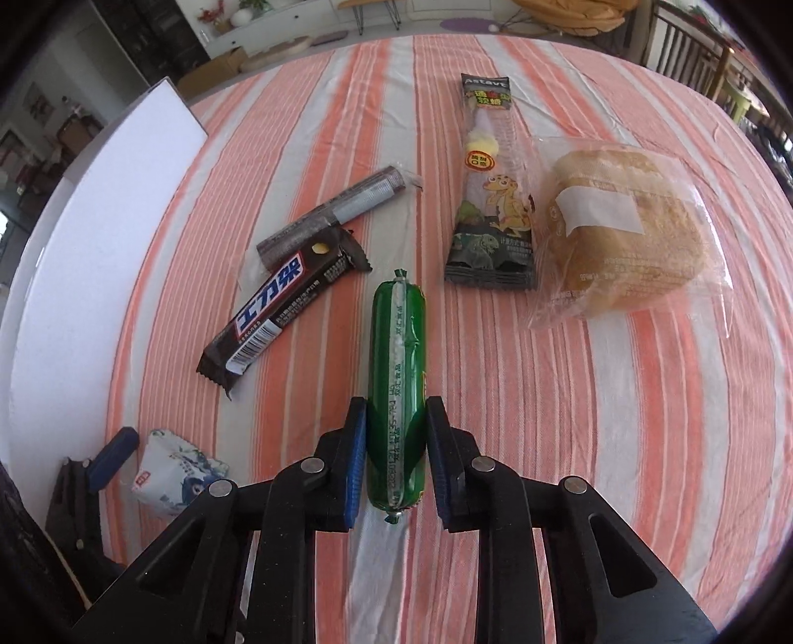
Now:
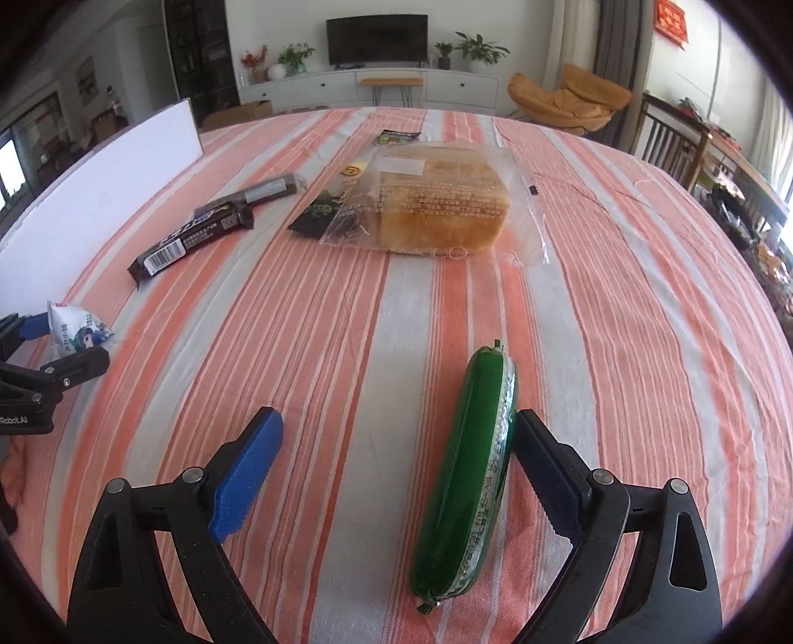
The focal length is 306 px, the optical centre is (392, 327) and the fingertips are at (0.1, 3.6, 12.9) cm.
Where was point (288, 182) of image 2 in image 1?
[394, 184]
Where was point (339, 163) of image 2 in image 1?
[433, 134]
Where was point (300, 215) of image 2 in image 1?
[448, 249]
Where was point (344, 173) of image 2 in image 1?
[473, 164]
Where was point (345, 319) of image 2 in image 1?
[568, 419]
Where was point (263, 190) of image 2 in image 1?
[360, 202]
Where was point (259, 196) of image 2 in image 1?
[357, 212]
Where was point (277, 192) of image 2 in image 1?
[381, 201]
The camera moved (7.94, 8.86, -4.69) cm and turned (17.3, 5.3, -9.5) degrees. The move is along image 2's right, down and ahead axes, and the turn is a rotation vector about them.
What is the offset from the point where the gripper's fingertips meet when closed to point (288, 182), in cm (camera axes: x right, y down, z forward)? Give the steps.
Same point in image 1: (394, 184)
Lens distortion: too large to triangulate
Depth by eye: about 21.8 cm
Right of the camera: about -8.4 cm
Down from the camera: about -11.7 cm
Offset = (right, down, depth) - fingertips = (-8.4, -11.7, 21.8) - (0.1, 3.6, 12.9) = (-8.5, -15.3, 8.9) cm
Would the fingertips close on that exact spot? no
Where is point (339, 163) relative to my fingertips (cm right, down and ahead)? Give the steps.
Same point in image 1: (433, 134)
Lens distortion: large, but it has little effect on this depth
With the camera's turn undone = (433, 134) rotated by (-17.3, -5.3, 9.5) degrees = (421, 252)
Parallax in y = 252 - 163 = 89 px
Pixels from centre = 252 - 327 = -75 px
Depth = (focal length * move down - pixels from centre * move ahead) / parallax = (306 * 8.86 - (-75) * (-4.69)) / 89 = (2711.16 - 351.75) / 89 = 2359.41 / 89 = 26.5 cm
Right of the camera: about -5.2 cm
Down from the camera: about -16.0 cm
Offset = (right, down, depth) - fingertips = (-5.2, -16.0, 26.5) - (0.1, 3.6, 12.9) = (-5.3, -19.6, 13.6) cm
Would the fingertips close on that exact spot? no
